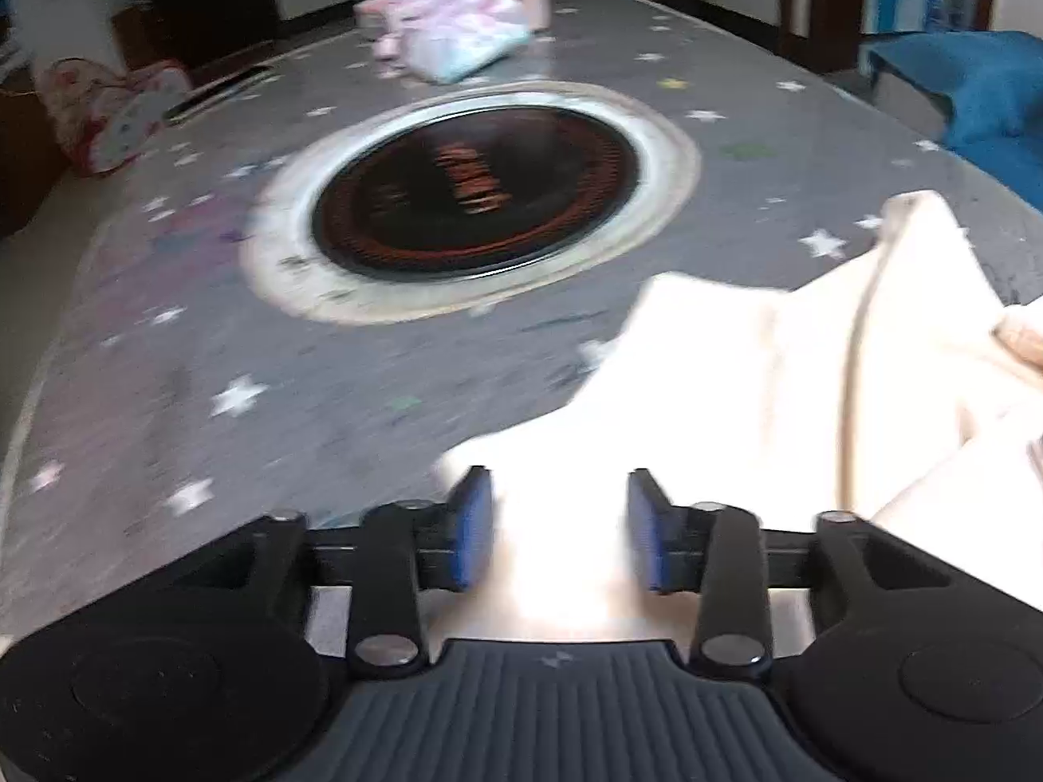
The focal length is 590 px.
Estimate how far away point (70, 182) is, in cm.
257.0
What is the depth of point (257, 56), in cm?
353.7
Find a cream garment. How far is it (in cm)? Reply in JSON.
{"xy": [886, 389], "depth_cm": 20.8}
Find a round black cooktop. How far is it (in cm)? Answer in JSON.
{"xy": [478, 191], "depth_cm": 38.7}
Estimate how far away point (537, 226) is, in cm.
34.8
